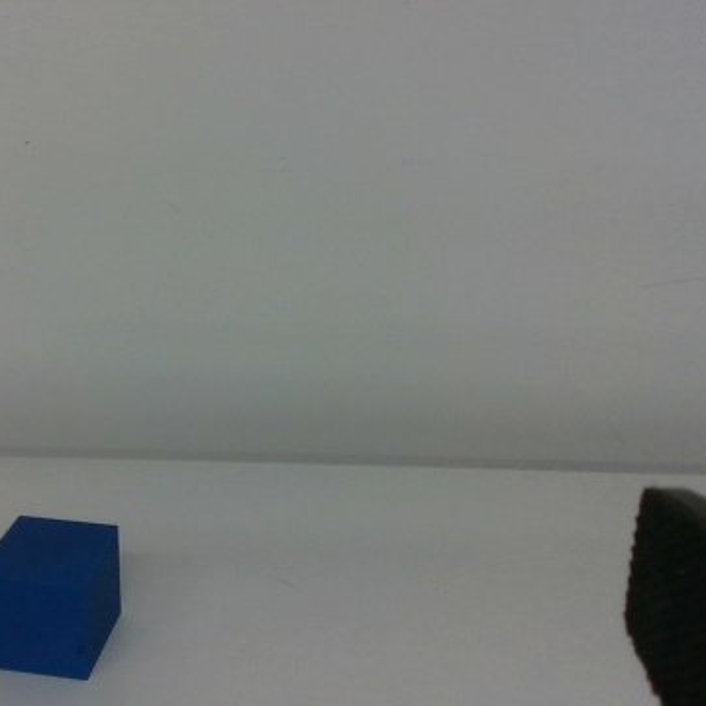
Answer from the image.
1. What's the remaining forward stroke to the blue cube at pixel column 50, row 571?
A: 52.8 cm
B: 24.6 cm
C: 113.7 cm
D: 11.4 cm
B
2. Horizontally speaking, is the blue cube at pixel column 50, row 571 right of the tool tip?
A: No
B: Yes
A
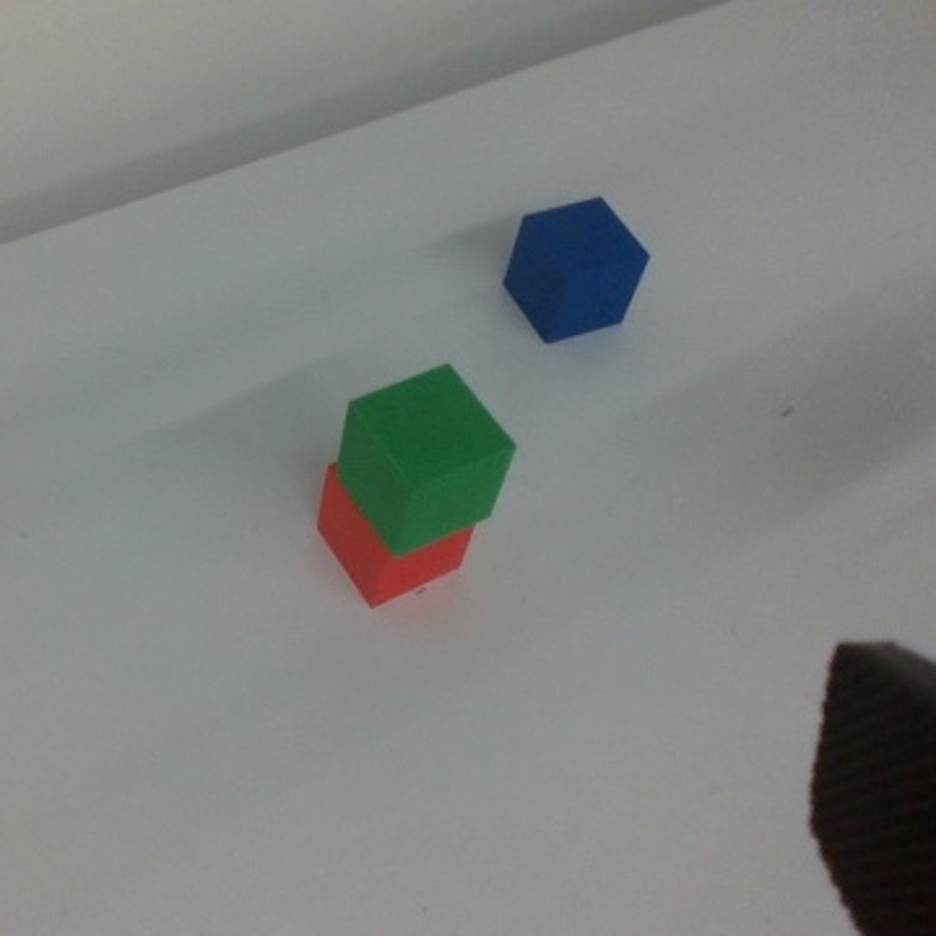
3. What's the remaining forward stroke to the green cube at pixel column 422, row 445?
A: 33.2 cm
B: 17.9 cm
A
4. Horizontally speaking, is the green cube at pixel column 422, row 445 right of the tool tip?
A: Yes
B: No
A
